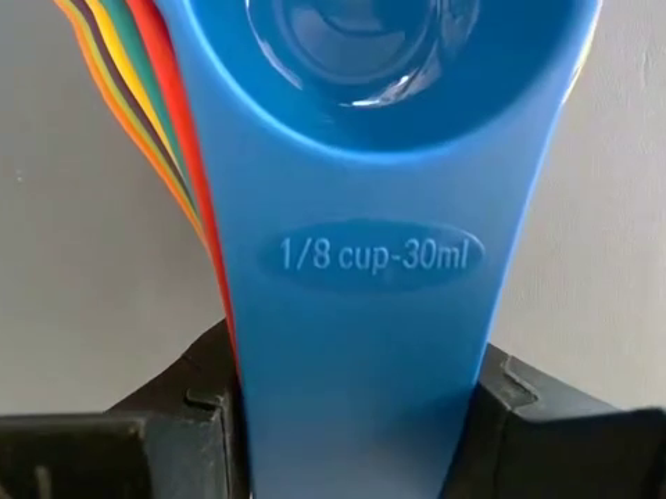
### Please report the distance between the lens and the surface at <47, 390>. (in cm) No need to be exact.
roughly 13 cm

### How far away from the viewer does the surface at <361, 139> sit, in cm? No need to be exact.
roughly 7 cm

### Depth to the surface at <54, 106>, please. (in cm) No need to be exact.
roughly 12 cm

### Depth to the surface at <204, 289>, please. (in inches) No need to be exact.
roughly 5 in

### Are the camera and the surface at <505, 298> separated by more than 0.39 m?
no

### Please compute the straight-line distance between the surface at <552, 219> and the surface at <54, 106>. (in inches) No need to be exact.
roughly 6 in

